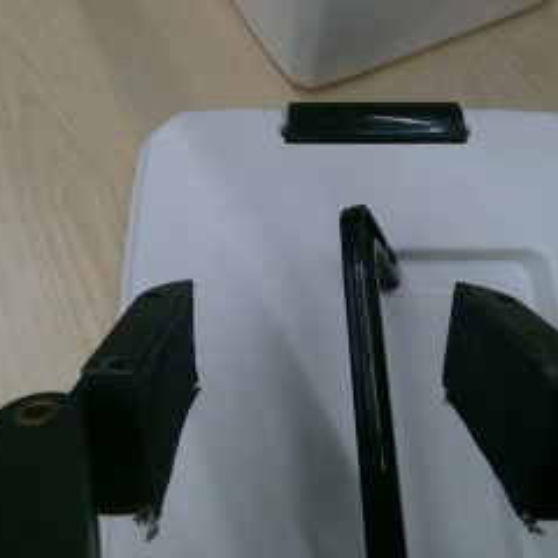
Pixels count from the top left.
In a nearest-first ordering of the black latch at (x=377, y=122) and the black handle at (x=366, y=384) by distance from the camera, would placing the black handle at (x=366, y=384) second be correct or wrong?
=> Wrong
If a detector's box slid from the black handle at (x=366, y=384) onto the white lid at (x=245, y=233) by mistake, did it slide left or right?
=> Left
From the viewpoint of someone facing the lens, which side is the black handle at (x=366, y=384) on when compared to the white lid at (x=245, y=233), left or right?
=> Left
If this scene were split into depth-ordered layers for compositing, would the layer for the black handle at (x=366, y=384) sit below the layer for the black latch at (x=377, y=122)?
=> No
Suppose the picture is drawn on a screen starting at its bottom row. Which shows up first, the white lid at (x=245, y=233) or the black latch at (x=377, y=122)?
=> The white lid
